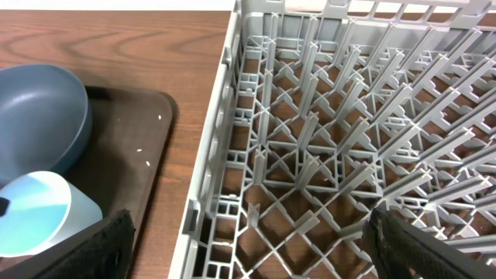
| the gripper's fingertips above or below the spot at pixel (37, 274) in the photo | above |
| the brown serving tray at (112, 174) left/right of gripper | left |
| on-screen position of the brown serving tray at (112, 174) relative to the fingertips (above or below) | above |
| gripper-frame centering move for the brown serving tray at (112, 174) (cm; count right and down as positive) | (-17.9, 11.2) |
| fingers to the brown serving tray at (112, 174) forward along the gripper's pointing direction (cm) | 21.0 |
